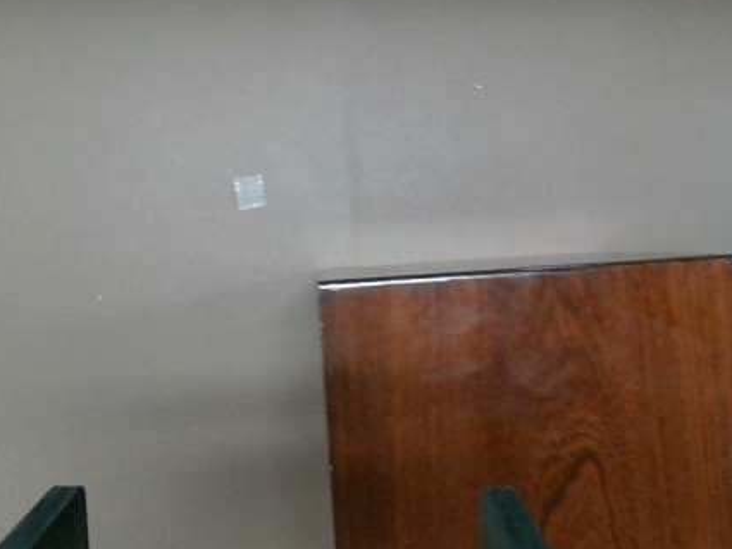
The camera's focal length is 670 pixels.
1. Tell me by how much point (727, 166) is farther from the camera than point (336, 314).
Roughly 23.4 cm.
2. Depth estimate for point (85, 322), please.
Roughly 59.5 cm.
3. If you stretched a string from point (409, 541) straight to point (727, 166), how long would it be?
Roughly 46.4 cm.
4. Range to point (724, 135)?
Roughly 63.3 cm.
